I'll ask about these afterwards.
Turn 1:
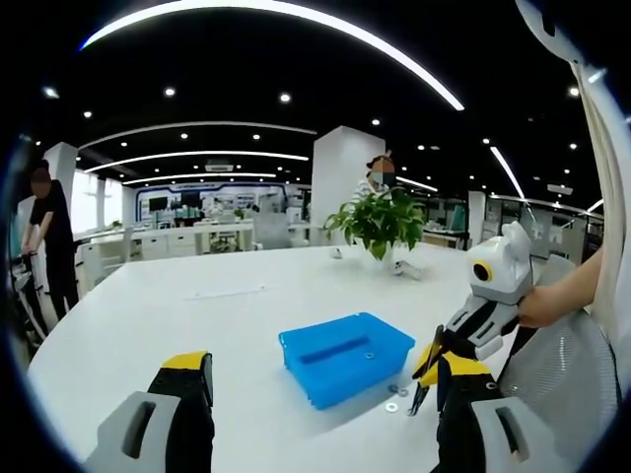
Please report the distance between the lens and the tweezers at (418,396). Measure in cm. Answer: 18.0
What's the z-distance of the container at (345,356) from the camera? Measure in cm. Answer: 30.8
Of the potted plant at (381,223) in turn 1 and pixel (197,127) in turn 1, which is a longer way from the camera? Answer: pixel (197,127) in turn 1
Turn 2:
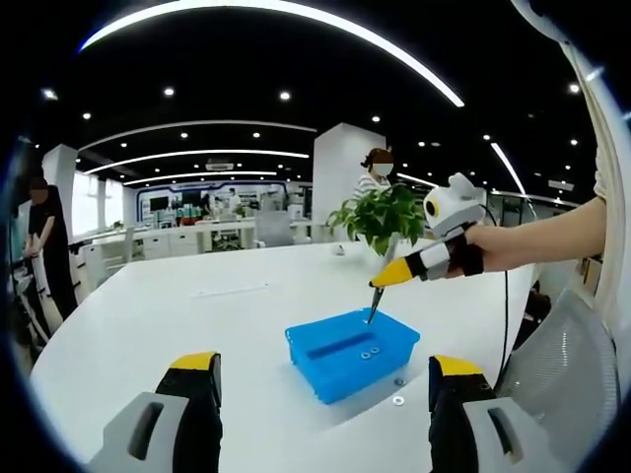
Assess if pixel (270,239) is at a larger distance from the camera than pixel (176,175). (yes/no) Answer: no
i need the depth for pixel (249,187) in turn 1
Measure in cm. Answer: 482.6
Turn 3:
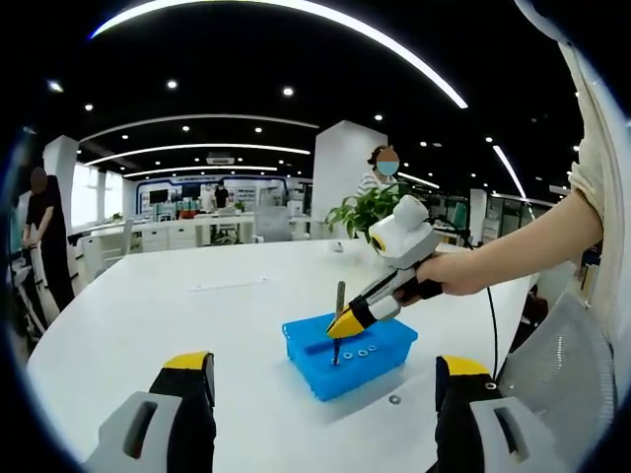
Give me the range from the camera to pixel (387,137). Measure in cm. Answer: 324.5
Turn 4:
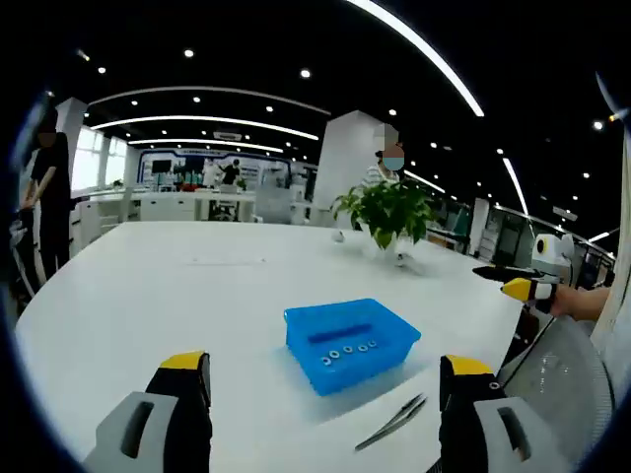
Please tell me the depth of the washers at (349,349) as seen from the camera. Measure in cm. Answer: 28.7
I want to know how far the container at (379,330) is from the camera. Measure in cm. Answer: 33.3
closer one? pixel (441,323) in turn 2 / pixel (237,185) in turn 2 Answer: pixel (441,323) in turn 2
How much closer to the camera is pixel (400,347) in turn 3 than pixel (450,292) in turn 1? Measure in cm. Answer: 34.2
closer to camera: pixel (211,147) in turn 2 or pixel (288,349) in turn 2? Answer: pixel (288,349) in turn 2
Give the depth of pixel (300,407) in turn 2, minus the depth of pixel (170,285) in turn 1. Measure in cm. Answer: -32.8
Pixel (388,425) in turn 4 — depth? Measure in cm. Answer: 16.7
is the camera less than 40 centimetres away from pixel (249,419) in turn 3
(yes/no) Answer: yes
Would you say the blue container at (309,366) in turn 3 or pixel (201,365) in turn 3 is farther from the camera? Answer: blue container at (309,366) in turn 3
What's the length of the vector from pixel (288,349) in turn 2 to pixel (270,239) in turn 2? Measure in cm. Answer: 199.5
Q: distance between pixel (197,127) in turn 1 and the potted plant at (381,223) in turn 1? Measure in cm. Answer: 404.4
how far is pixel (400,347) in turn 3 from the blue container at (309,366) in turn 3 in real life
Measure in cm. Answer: 12.7
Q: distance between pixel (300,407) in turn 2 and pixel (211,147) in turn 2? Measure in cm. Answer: 509.5
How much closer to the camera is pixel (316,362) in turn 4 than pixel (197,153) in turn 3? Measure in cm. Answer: 391.9
